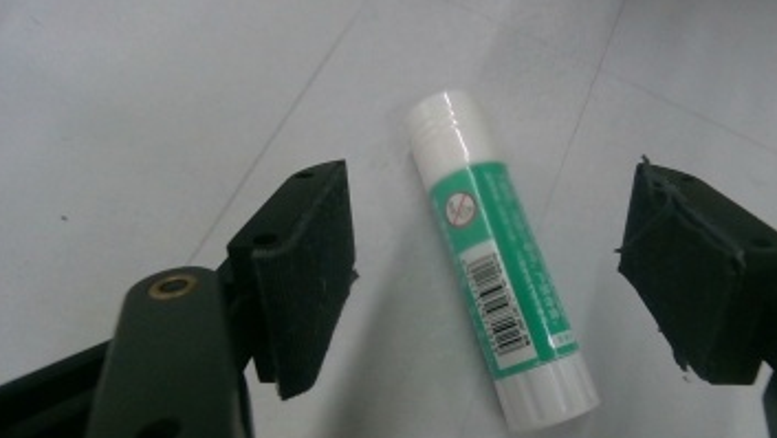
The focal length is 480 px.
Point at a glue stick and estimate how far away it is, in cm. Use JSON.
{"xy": [502, 267], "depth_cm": 12.4}
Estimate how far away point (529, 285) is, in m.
0.123
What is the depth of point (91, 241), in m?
0.134
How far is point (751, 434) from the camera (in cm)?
14.6
